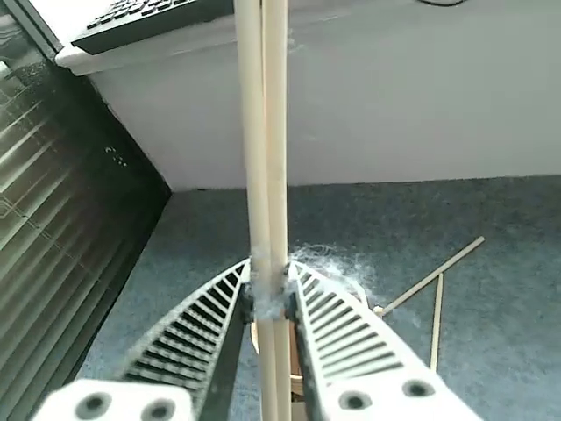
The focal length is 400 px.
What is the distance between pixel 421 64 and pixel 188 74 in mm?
275

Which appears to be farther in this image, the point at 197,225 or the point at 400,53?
the point at 197,225

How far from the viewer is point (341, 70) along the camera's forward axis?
45.2 cm

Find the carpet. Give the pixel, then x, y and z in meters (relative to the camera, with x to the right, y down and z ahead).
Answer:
[473,307], at (0.213, 0.108, 0.426)

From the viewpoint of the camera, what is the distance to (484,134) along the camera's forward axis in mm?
475

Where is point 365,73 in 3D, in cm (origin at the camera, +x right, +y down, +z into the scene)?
(10.4, -14.8, 44.8)

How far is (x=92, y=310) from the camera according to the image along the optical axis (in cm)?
55.8

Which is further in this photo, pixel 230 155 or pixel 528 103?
pixel 230 155

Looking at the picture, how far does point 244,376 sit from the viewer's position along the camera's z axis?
0.435 m

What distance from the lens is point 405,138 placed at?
19.80 inches

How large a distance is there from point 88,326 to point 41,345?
59mm

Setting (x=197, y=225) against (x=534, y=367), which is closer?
(x=534, y=367)

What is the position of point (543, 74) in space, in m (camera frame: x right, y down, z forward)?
(0.274, -0.133, 0.403)

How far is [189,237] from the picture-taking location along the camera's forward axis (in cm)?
60.4

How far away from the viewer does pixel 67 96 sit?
20.79 inches

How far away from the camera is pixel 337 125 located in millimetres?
513

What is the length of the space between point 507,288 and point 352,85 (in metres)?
0.281
